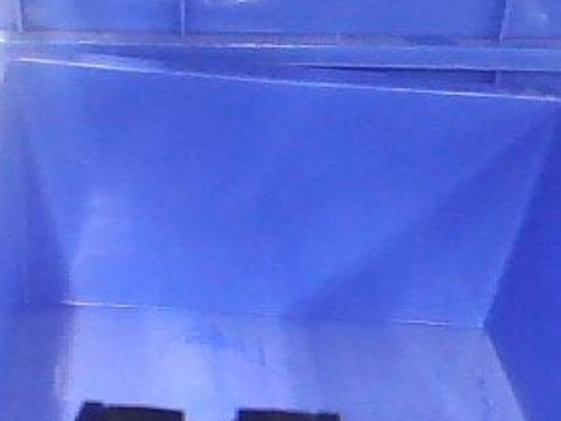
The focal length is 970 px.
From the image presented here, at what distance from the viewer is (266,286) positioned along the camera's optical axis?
0.624 meters

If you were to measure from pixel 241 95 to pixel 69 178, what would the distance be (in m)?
0.114

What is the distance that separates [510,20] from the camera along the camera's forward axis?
0.600 metres

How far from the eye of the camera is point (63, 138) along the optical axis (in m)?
0.565

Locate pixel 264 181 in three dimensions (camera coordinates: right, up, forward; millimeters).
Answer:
(-10, 17, 592)

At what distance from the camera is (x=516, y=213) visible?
0.617 m

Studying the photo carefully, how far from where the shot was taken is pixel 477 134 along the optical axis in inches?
23.37

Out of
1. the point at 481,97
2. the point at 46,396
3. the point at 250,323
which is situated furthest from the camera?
the point at 250,323

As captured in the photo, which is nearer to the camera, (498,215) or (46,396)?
(46,396)

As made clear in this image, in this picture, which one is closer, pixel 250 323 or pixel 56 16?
pixel 56 16

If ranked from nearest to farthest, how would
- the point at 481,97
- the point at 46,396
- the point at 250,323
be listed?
the point at 46,396 < the point at 481,97 < the point at 250,323

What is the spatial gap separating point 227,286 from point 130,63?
0.155m

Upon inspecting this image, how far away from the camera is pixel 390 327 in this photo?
2.105 feet

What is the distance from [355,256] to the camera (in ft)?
2.039

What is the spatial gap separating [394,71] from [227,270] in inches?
6.25

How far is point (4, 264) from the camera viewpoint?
1.729 ft

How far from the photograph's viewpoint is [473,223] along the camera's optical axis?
0.619m

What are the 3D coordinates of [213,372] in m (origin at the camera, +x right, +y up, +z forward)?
(-0.040, -0.098, 0.581)

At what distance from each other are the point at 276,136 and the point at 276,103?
21 mm

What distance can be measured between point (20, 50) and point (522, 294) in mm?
335

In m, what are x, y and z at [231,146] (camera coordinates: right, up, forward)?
(-0.030, 0.038, 0.579)

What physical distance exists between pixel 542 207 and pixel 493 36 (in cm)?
10.6

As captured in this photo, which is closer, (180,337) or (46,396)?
(46,396)
